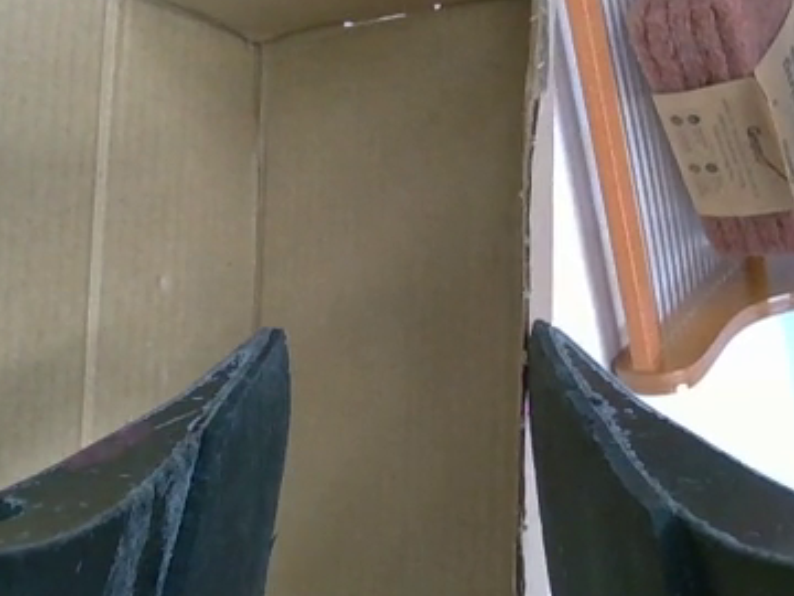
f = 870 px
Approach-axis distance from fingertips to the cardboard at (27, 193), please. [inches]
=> 1.9 inches
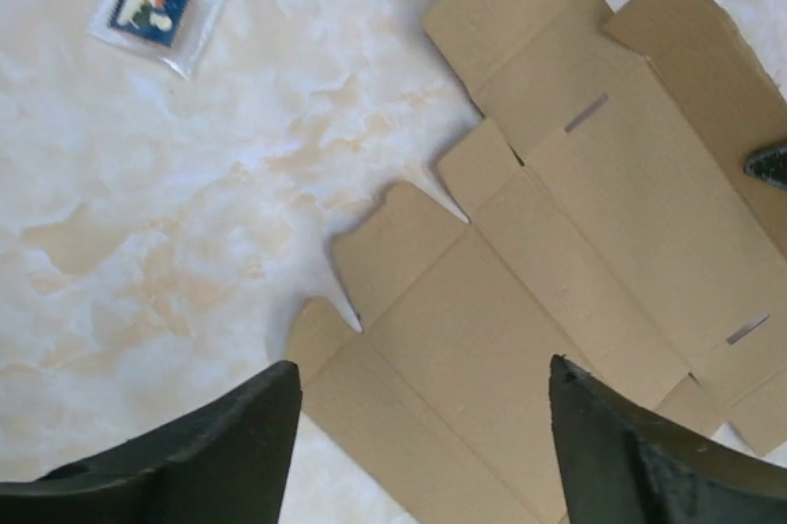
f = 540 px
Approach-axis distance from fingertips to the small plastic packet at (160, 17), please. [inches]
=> 7.1 inches
